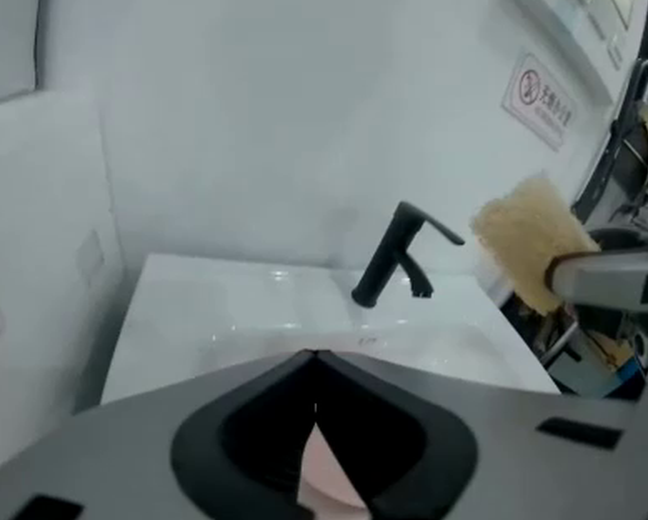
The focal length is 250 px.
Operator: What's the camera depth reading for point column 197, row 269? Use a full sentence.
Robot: In camera coordinates, point column 197, row 269 has a depth of 34.8cm.
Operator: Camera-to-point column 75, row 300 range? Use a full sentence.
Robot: The camera sees point column 75, row 300 at a depth of 21.2cm.
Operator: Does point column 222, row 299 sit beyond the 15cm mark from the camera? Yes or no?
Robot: yes
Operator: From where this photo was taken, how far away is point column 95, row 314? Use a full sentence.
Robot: Seen from the camera, point column 95, row 314 lies at a depth of 25.8cm.
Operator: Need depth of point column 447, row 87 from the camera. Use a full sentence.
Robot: The range from the camera to point column 447, row 87 is 29.7cm.
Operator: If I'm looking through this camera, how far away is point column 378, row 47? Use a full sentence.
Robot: Point column 378, row 47 is at a depth of 24.4cm.
